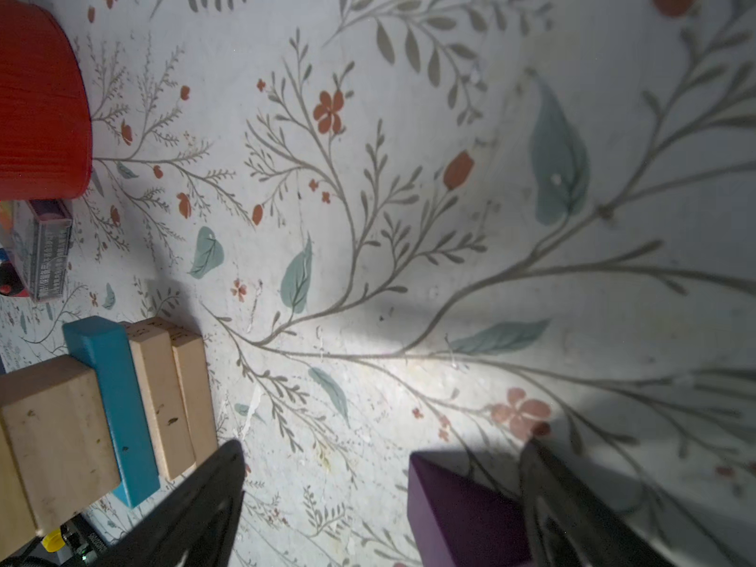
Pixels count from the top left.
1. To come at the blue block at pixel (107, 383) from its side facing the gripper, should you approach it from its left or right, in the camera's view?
right
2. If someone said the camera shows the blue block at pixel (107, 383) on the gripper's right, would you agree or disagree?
disagree
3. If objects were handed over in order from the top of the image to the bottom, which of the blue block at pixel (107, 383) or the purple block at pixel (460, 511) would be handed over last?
the purple block
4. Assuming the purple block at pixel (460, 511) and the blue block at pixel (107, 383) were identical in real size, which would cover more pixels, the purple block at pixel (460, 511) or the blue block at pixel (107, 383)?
the purple block
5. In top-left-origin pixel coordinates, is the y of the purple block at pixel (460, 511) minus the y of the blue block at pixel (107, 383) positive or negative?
positive
